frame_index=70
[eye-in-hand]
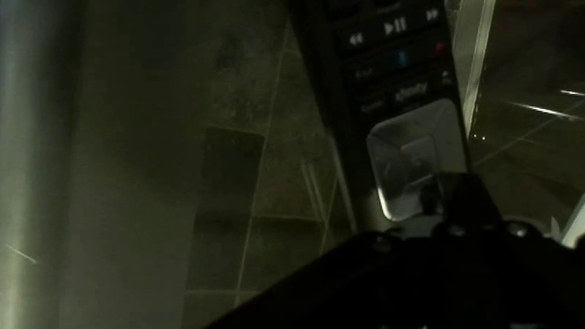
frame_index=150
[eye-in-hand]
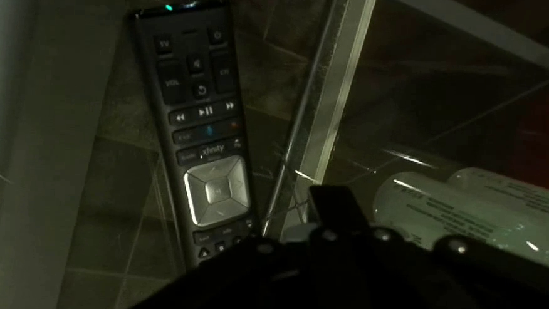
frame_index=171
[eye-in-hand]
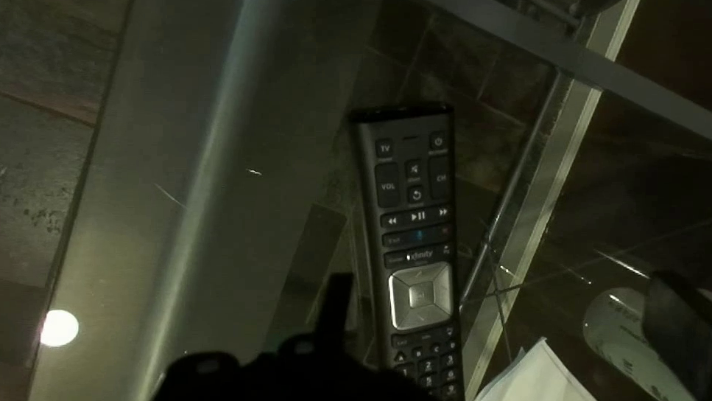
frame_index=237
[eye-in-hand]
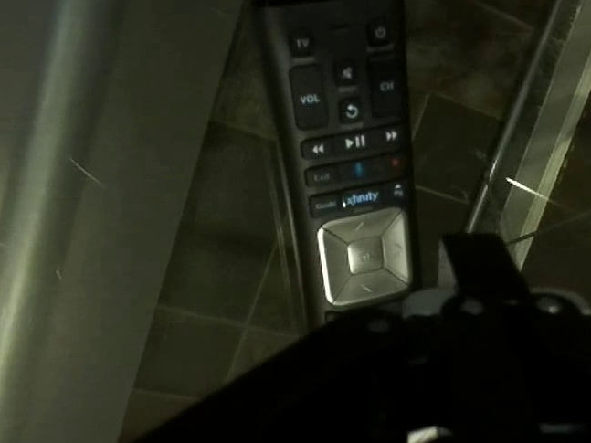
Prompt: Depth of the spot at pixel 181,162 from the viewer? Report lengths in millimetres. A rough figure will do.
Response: 252 mm

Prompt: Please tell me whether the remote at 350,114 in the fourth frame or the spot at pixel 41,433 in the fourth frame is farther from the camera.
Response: The spot at pixel 41,433 in the fourth frame

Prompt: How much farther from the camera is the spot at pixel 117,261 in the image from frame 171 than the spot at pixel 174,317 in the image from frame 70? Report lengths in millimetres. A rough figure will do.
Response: 78 mm

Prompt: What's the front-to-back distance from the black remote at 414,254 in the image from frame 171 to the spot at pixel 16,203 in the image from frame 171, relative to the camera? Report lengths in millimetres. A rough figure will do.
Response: 673 mm

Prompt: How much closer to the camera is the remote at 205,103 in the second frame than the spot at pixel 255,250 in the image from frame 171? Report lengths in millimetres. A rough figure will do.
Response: 56 mm

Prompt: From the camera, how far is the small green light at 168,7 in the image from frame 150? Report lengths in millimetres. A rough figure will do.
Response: 211 mm

